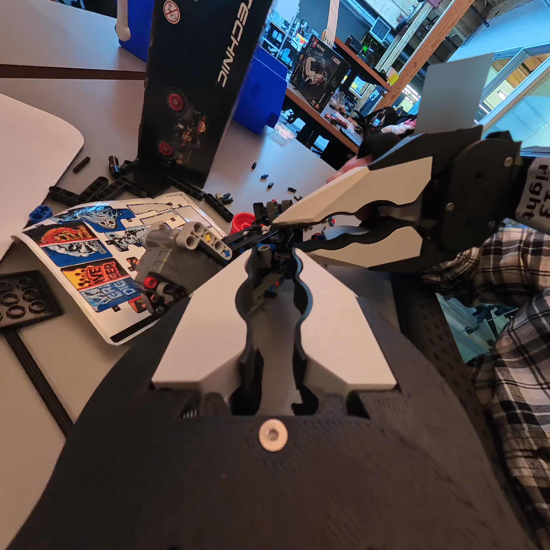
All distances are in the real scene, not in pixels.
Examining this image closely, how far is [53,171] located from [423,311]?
0.436 metres

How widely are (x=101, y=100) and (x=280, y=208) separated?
0.276 m

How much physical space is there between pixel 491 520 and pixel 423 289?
40.0 cm

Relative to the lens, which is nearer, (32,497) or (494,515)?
(494,515)

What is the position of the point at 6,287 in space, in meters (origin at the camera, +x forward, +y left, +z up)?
(0.122, 0.141, -0.006)

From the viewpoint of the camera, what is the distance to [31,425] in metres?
0.102

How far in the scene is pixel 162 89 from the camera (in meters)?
0.196

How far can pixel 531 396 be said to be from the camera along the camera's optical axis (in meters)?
0.241

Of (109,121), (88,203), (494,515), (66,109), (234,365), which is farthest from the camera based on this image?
(109,121)

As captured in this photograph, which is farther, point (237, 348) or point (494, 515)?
point (237, 348)

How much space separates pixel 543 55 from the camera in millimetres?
3163

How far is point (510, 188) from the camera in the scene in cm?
15.5

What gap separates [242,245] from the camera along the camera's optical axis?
146mm

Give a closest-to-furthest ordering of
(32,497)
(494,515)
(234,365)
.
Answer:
(494,515) < (234,365) < (32,497)

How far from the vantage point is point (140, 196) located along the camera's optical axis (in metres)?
0.210

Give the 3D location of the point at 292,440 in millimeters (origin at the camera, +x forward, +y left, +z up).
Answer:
(49, -4, -35)

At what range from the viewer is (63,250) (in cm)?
14.0

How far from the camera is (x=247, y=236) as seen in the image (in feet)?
0.504

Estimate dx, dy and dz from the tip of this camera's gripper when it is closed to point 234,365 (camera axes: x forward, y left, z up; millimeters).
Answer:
(-83, 12, -43)

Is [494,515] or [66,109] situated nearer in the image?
[494,515]

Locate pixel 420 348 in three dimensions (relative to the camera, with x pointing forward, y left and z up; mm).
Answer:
(280, -177, -89)

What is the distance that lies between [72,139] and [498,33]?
672.9cm

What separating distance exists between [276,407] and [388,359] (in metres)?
0.121

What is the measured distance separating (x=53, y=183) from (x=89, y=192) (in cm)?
2.3

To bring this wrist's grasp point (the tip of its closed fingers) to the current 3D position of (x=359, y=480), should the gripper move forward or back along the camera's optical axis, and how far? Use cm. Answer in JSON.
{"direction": "back", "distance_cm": 10.9}

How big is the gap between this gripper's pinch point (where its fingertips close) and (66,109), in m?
0.268

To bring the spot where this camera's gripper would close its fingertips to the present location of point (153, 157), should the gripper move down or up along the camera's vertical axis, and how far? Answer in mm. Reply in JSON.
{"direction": "up", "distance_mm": 104}
